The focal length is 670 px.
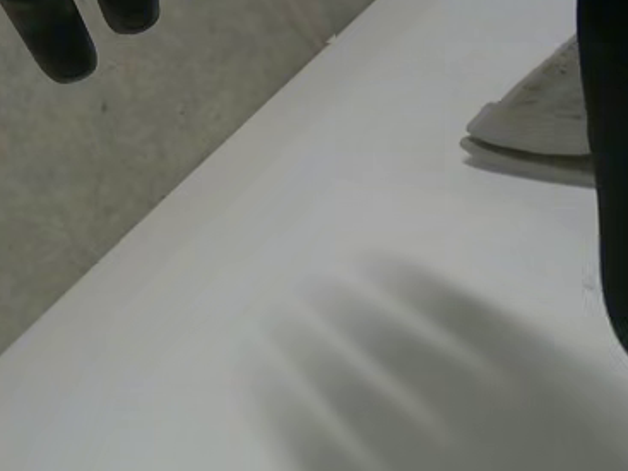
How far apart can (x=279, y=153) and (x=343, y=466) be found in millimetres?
338

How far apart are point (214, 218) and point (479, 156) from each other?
0.254m

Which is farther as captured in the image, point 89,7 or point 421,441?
point 89,7

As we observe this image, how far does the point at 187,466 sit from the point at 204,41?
476mm

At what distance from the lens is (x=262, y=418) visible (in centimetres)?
28.0

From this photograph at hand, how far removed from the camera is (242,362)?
32.6cm

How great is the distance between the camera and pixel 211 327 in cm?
37.8

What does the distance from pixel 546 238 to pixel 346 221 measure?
139mm

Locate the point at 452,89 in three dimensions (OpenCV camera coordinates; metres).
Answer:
(0.085, -0.089, 0.408)

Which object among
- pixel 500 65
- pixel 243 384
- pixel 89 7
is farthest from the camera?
pixel 89 7

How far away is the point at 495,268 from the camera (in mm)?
253

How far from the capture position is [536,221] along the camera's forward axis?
10.17 inches

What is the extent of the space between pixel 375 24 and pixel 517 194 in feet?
1.331

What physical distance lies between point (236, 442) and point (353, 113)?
278 mm

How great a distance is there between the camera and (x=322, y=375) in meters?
0.275

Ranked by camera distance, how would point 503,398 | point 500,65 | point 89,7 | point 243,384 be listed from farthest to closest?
point 89,7 → point 500,65 → point 243,384 → point 503,398

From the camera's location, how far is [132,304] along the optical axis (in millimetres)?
500

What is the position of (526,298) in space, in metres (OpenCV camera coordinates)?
(0.074, 0.022, 0.230)

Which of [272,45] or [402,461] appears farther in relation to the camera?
[272,45]

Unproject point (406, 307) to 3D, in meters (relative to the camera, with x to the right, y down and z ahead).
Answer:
(0.038, 0.029, 0.272)

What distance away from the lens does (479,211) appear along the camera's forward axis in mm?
288

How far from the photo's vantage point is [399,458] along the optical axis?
8.42 inches

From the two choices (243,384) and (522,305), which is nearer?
(522,305)
